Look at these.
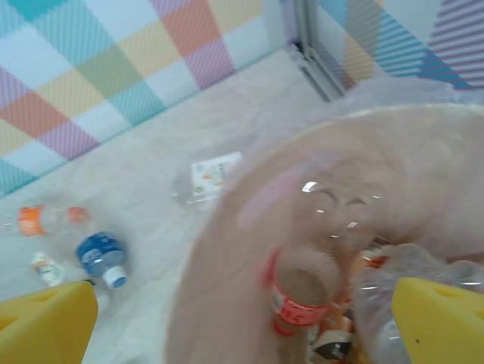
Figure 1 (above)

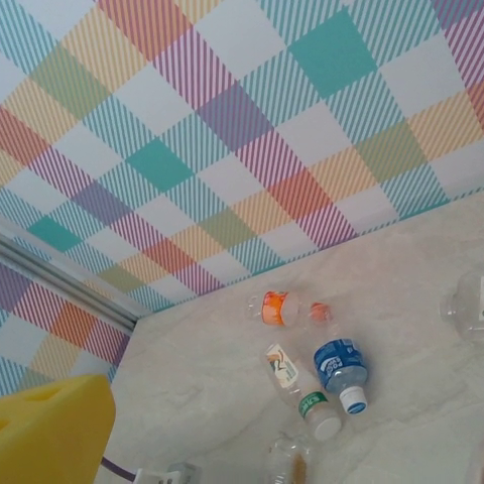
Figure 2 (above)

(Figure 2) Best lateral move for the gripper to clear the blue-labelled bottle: left.
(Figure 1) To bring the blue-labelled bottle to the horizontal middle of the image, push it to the right.
